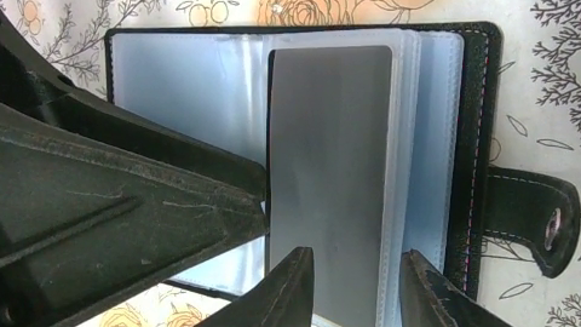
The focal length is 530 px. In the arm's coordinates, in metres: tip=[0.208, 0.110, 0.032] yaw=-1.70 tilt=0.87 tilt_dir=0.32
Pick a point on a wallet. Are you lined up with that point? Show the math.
Wallet: at (355, 107)
Spot straight below the gripper: (368, 256)
Error right in the image ~ -0.004 m
Error up in the image ~ 0.044 m
Image right, in the arm's axes = (cos(yaw), sin(yaw)) = (cos(-1.70), sin(-1.70)) = (-0.129, -0.992)
Image up, in the arm's axes = (-sin(yaw), cos(yaw)) = (0.992, -0.129)
Move = error right * image right + error up * image up = -0.004 * (-0.129, -0.992) + 0.044 * (0.992, -0.129) = (0.044, -0.002) m
Goal = tip + move = (0.208, 0.110) + (0.044, -0.002) = (0.252, 0.108) m
Distance to move = sqrt(0.044**2 + (-0.002)**2) = 0.044 m
Lined up (within 0.02 m)? 0.044 >= 0.02, so no
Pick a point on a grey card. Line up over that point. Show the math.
Grey card: at (329, 87)
Spot straight below the gripper: (368, 256)
Error right in the image ~ -0.014 m
Error up in the image ~ 0.050 m
Image right, in the arm's axes = (cos(yaw), sin(yaw)) = (cos(-1.70), sin(-1.70)) = (-0.129, -0.992)
Image up, in the arm's axes = (-sin(yaw), cos(yaw)) = (0.992, -0.129)
Move = error right * image right + error up * image up = -0.014 * (-0.129, -0.992) + 0.050 * (0.992, -0.129) = (0.051, 0.007) m
Goal = tip + move = (0.208, 0.110) + (0.051, 0.007) = (0.259, 0.117) m
Distance to move = sqrt(0.051**2 + 0.007**2) = 0.051 m
Lined up already (within 0.02 m)? 0.051 >= 0.02, so no
